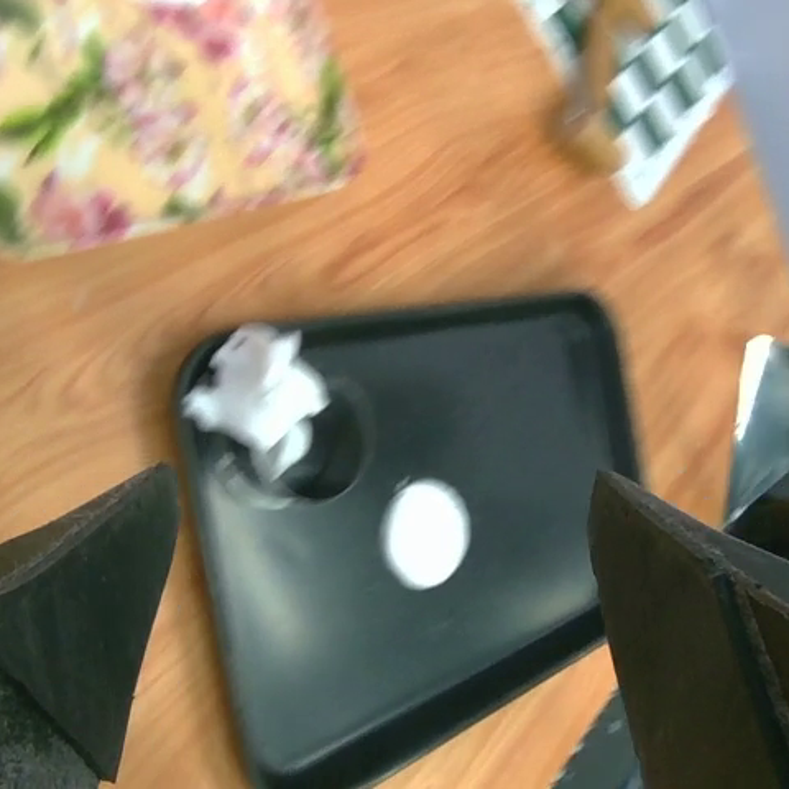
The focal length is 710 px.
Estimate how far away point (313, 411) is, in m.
0.34
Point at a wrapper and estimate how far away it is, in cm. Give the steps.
Location: (426, 535)
Edges: (426, 479), (426, 589)
Size in the image = 589 − 479 = 110 px
Real size ≈ 6.5 cm
Depth = focal length × real size ÷ size in the image = 710 × 6.5 ÷ 110 = 42.0 cm
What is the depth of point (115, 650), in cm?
11.5
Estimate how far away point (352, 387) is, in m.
0.40
